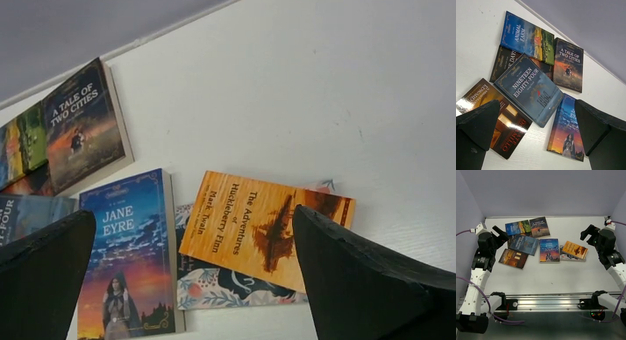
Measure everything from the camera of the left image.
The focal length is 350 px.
Q1. Would the gripper have to move left or right to meet the floral book at (221, 287)?
A1. right

Q2. How far forward, along the gripper's axis, is the floral book at (221, 287) from the tips of the jaws (centimetres)? Round it. Digits only.
A2. 7

